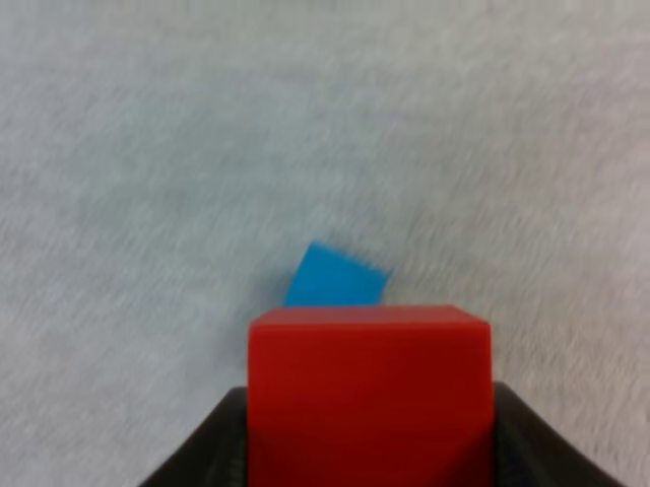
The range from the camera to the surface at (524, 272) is 31.9 centimeters.
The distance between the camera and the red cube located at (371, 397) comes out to 9.9 centimeters.
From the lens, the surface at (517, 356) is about 30.7 centimeters away.
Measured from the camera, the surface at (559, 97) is 34.7 centimeters away.
